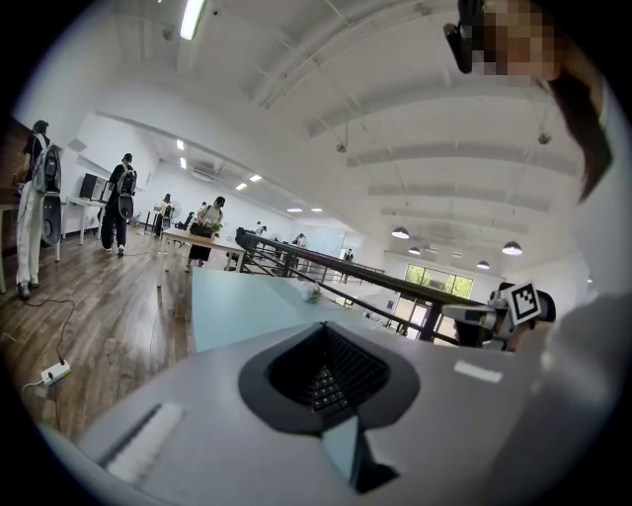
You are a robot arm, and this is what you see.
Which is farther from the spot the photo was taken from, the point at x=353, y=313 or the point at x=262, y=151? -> The point at x=262, y=151.
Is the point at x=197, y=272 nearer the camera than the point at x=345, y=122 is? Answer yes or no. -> Yes.
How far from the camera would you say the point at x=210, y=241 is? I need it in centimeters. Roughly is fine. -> 186 cm.
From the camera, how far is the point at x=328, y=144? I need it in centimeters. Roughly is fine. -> 307 cm.
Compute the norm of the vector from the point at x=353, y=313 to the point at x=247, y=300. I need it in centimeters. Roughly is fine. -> 57 cm.
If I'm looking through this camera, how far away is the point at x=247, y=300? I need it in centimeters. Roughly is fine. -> 60 cm.
